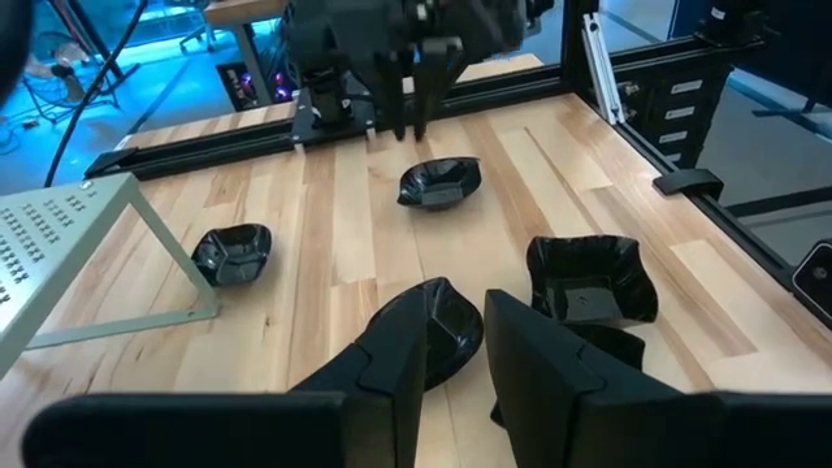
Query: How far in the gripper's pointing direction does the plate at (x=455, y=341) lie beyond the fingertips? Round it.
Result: about 7 in
